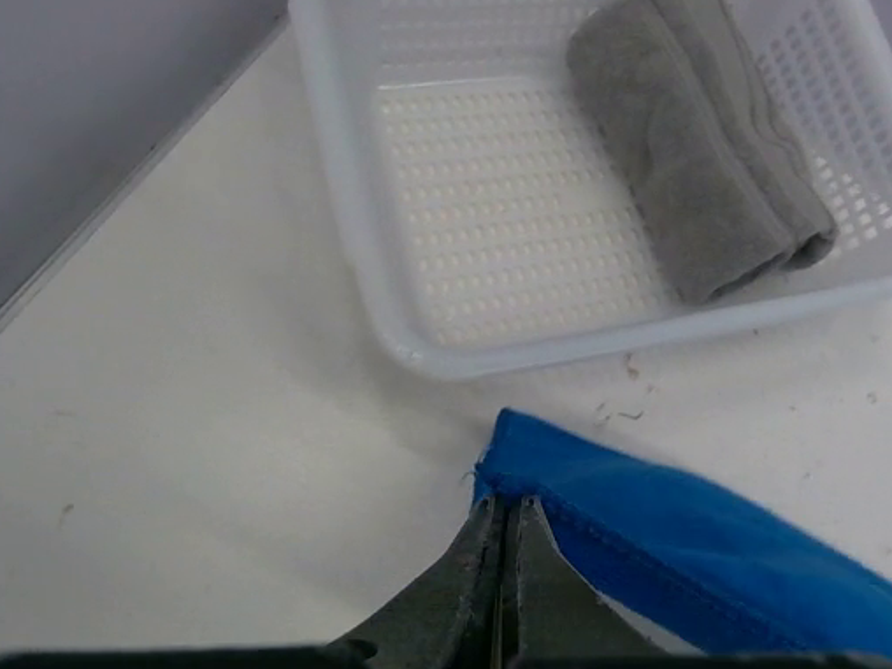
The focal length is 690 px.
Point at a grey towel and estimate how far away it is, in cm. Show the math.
Position in the image: (666, 76)
Edges: (626, 174), (772, 101)
Size in the image = √((772 - 626)² + (174 - 101)²) = 163 px
True size ≈ 10.0 cm
Distance = focal length · true size / size in the image = 690 · 10.0 / 163 = 42.3 cm
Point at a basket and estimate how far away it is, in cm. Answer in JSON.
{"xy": [497, 248], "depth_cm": 42.9}
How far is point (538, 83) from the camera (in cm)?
46.8
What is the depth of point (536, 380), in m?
0.417
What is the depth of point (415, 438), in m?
0.388
